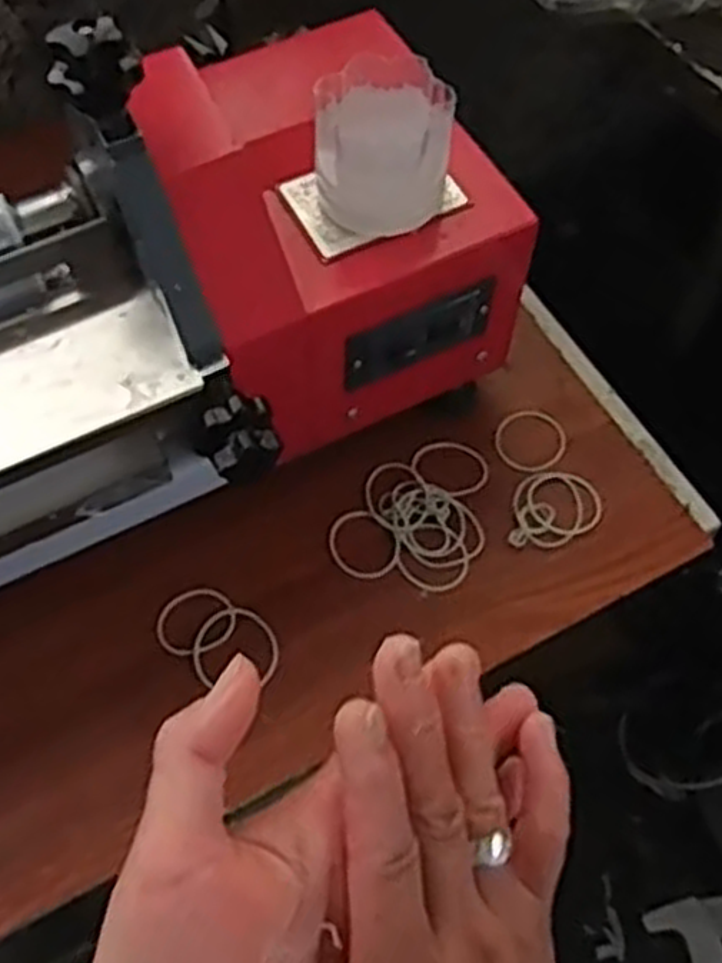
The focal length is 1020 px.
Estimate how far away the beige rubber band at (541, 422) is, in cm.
71.7
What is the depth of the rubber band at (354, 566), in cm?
68.5
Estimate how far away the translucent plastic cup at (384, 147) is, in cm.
58.4
